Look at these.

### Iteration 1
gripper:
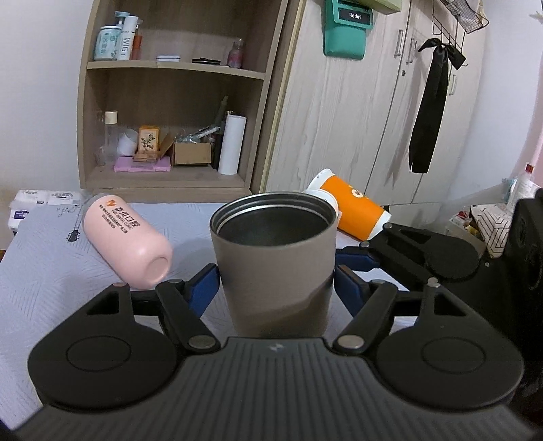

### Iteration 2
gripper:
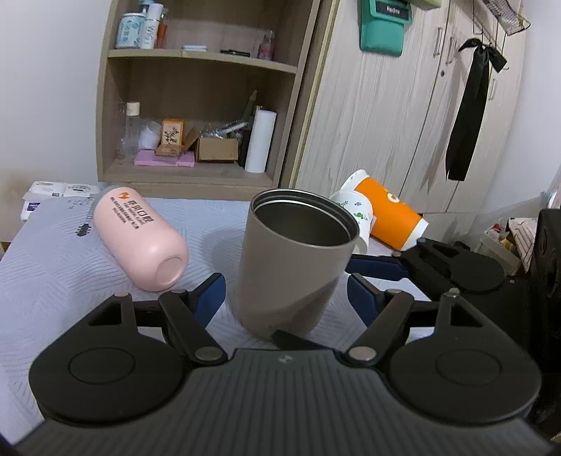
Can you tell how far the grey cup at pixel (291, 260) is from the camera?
The camera is 0.149 m from the grey cup at pixel (291, 260).
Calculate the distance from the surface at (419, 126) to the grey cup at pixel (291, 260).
I'd say 0.751 m.
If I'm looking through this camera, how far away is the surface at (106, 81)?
Around 0.445 m.
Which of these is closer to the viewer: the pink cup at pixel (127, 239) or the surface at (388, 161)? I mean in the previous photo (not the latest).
That's the pink cup at pixel (127, 239).
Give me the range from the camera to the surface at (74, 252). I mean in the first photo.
The camera is 0.226 m from the surface at (74, 252).
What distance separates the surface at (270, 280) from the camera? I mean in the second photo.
0.161 m.
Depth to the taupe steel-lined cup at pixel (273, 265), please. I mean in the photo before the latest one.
0.110 m or so.
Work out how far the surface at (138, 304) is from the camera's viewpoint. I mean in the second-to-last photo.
The camera is 0.084 m from the surface at (138, 304).
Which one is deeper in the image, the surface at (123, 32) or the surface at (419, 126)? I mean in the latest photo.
My answer is the surface at (419, 126).
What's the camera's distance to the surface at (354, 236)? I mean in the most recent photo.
Maybe 0.166 m.
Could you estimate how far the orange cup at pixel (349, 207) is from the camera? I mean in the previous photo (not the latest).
Its depth is about 0.386 m.
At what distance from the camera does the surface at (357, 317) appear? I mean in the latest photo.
Its depth is about 0.238 m.
